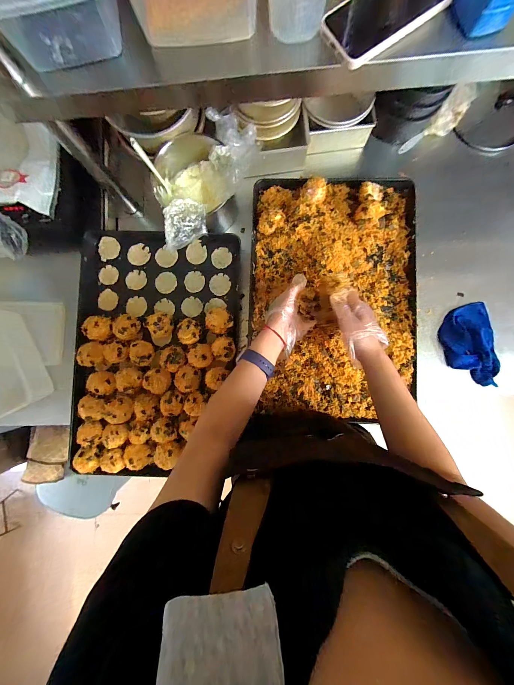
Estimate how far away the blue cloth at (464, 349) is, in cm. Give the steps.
Endpoints: (464, 304), (482, 386)
Physical size: about 19.8 cm
Size in the image = sqrt((482 - 464)^2 + (386 - 304)^2) = 84 px
Focal length: about 250 px
Distance = focal length * physical size / size in the image = 250 * 19.8 / 84 = 58.9 cm
